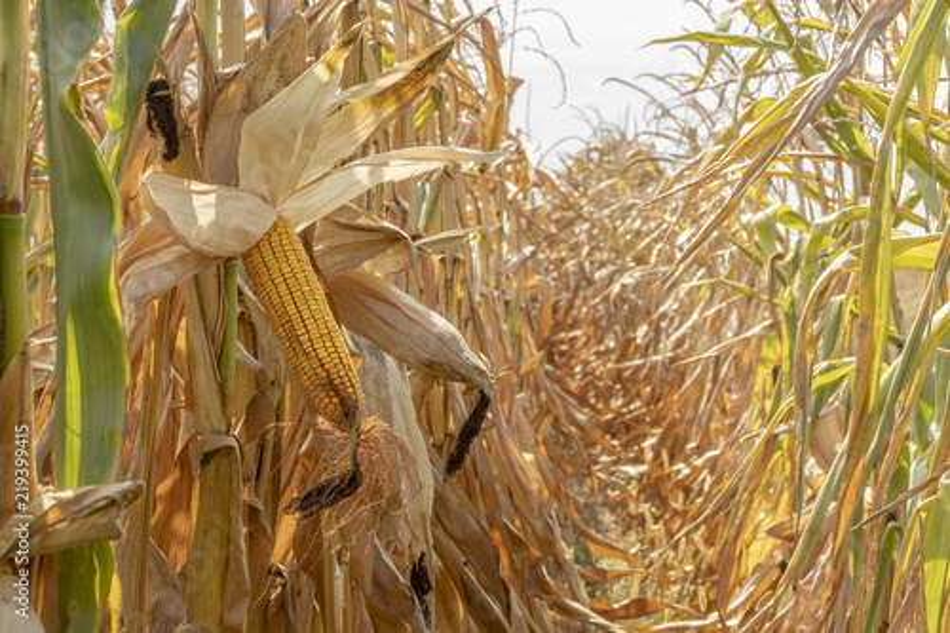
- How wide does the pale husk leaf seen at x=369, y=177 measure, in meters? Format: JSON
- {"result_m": 0.06}
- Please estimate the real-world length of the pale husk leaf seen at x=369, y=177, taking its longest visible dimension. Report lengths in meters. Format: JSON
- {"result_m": 0.18}
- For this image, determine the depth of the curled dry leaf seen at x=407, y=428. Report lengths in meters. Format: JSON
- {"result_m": 1.26}
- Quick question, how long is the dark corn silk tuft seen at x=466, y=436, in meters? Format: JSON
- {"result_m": 0.08}
